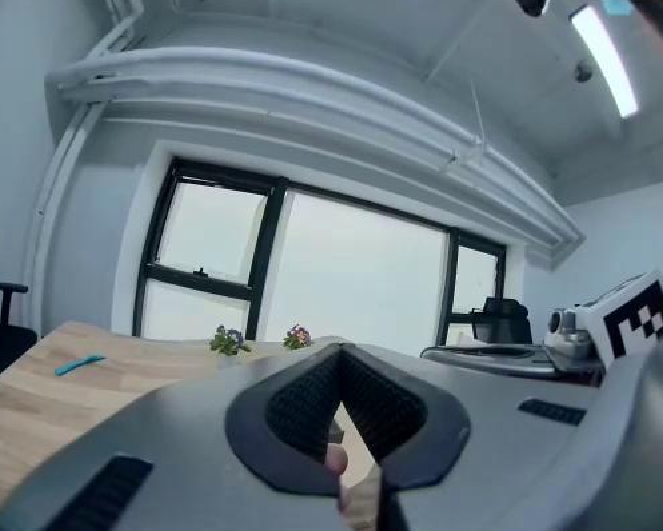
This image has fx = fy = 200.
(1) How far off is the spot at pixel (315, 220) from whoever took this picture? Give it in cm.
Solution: 152.0 cm
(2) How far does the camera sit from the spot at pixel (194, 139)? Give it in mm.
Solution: 1019 mm
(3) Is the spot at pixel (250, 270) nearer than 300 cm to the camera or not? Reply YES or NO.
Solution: YES
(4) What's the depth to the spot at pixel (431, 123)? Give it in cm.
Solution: 84.0 cm
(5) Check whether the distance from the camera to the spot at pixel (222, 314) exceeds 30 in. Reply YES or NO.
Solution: YES
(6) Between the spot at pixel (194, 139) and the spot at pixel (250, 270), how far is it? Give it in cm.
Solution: 97.4 cm
